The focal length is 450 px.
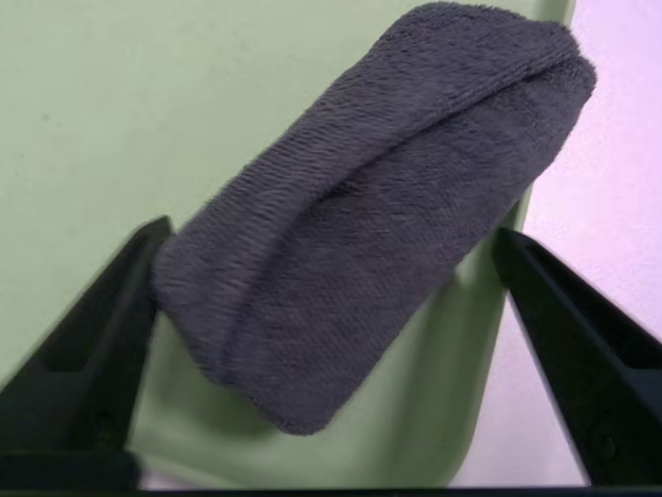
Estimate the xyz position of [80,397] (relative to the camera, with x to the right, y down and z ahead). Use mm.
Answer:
(-39, 23, 66)

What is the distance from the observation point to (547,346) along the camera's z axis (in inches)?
4.00

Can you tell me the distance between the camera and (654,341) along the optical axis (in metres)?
0.084

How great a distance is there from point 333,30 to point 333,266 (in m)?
0.103

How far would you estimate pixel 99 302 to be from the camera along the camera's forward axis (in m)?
0.086

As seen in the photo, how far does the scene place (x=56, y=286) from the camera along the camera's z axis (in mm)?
126

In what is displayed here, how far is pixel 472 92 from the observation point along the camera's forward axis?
3.95 inches

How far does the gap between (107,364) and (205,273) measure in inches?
0.99

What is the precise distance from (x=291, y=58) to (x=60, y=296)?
106 millimetres

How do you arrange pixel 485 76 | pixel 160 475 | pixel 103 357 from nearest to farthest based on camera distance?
pixel 103 357 < pixel 485 76 < pixel 160 475

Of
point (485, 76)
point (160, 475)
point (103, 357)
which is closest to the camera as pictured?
point (103, 357)

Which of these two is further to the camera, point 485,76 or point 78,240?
point 78,240

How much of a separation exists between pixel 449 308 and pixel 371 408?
0.128ft

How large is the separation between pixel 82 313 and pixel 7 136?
0.287ft

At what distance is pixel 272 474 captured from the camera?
0.125 meters

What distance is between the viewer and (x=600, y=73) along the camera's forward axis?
0.169 metres

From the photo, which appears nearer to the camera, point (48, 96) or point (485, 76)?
point (485, 76)

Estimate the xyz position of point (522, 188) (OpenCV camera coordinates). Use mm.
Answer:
(45, -14, 109)

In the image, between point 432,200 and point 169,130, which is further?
point 169,130

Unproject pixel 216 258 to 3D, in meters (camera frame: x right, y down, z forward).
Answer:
(-0.023, 0.002, 0.089)

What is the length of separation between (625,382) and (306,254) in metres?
0.059

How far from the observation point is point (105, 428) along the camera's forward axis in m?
0.075

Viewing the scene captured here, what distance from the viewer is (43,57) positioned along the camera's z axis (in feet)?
0.455
